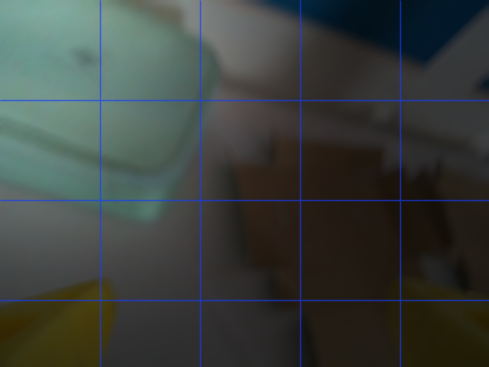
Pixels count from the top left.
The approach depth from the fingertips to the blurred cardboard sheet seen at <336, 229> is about 28.8 cm.
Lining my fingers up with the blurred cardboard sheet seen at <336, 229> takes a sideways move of 12.7 cm right.
